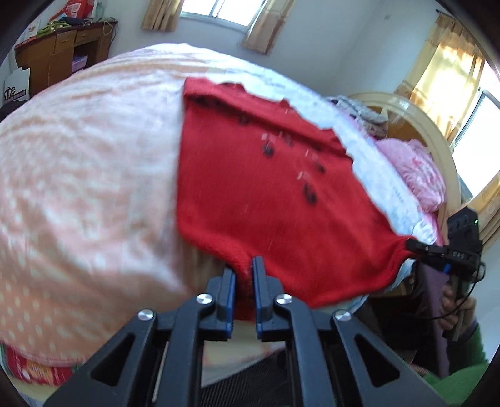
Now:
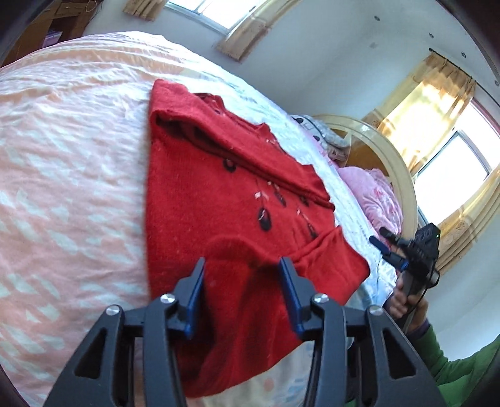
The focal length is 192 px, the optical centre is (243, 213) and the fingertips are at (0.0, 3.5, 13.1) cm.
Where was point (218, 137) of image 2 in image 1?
[231, 103]
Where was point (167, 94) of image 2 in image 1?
[194, 84]
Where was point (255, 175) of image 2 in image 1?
[266, 128]
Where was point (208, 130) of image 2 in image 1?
[223, 100]
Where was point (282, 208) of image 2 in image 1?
[289, 148]
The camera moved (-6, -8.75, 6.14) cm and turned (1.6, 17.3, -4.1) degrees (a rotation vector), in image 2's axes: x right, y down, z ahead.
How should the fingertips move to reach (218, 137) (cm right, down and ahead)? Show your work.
In image 1: (231, 103)
Lens distortion: noticeable, but triangulation still works here
Without the rotation = (231, 103) rotated by (-1.6, -17.3, 4.1) degrees = (179, 101)
Shift in x = 179 - 218 = -39 px
Pixels from centre = 179 - 243 = -64 px
Depth = (focal length * move right - pixels from centre * move ahead) / shift = (192 * (-6) - (-64) * 6.14) / (-39) = (-1152 - (-392.96)) / (-39) = -759.04 / (-39) = 19.5 cm
Right of the camera: about -2.7 cm
Down from the camera: about -8.2 cm
From the fingertips = (right, down, depth) - fingertips = (-2.7, -8.2, 19.5) - (0.0, 3.5, 13.1) = (-2.7, -11.7, 6.4) cm
Is that point where the fingertips would close? no
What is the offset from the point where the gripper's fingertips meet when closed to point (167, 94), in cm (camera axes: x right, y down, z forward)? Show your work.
In image 1: (194, 84)
Lens distortion: too large to triangulate
Estimated depth: about 19.5 cm
Right of the camera: about -9.7 cm
Down from the camera: about -15.2 cm
From the fingertips = (right, down, depth) - fingertips = (-9.7, -15.2, 19.5) - (0.0, 3.5, 13.1) = (-9.7, -18.7, 6.4) cm
Is that point where the fingertips would close? no
